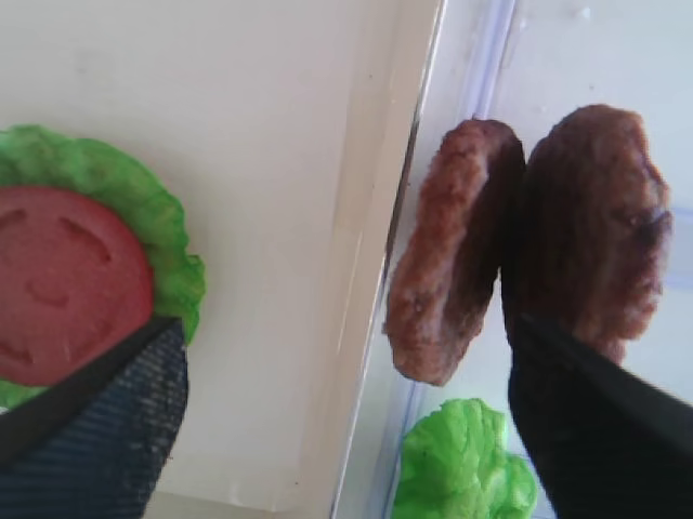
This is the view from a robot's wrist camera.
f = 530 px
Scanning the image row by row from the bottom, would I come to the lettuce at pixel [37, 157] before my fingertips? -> No
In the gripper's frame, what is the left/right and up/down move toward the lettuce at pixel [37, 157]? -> Left: 11.6 centimetres; up: 2.4 centimetres
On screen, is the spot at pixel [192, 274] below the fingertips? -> No
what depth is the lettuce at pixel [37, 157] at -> 20.0 centimetres
